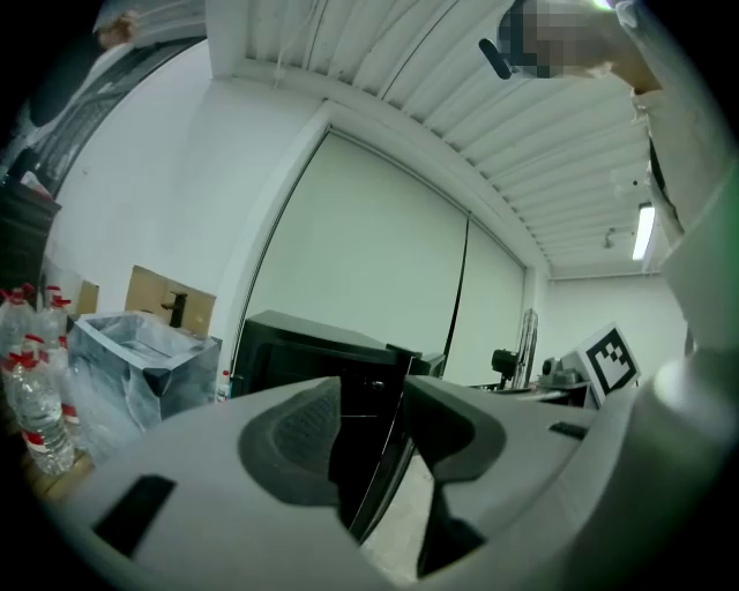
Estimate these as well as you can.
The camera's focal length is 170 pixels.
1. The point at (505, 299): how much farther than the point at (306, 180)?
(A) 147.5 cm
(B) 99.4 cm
B
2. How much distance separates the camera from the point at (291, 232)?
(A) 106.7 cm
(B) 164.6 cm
A
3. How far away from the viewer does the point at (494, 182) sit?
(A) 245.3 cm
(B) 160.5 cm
B
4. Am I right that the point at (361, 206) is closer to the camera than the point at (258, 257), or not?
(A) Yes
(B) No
B
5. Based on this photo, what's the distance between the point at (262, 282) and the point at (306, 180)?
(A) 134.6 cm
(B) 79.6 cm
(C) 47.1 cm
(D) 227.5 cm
B
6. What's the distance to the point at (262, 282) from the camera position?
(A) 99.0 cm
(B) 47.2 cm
A
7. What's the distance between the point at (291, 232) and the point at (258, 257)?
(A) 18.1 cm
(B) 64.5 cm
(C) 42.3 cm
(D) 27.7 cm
D
